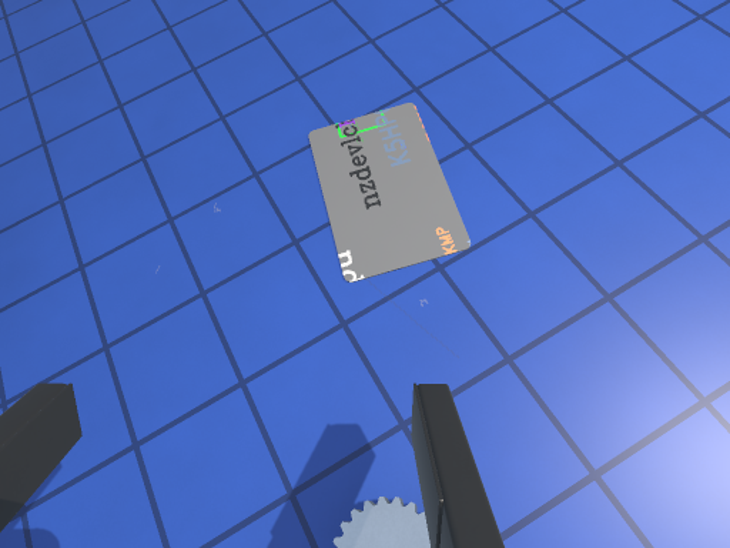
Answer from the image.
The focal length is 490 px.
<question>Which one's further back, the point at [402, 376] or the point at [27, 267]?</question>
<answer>the point at [27, 267]</answer>
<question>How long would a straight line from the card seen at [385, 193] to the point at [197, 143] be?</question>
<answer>approximately 10.4 cm</answer>
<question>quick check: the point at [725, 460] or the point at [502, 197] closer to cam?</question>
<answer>the point at [725, 460]</answer>
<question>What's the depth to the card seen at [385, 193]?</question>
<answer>approximately 21.7 cm</answer>
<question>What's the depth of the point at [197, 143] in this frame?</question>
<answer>approximately 24.9 cm</answer>
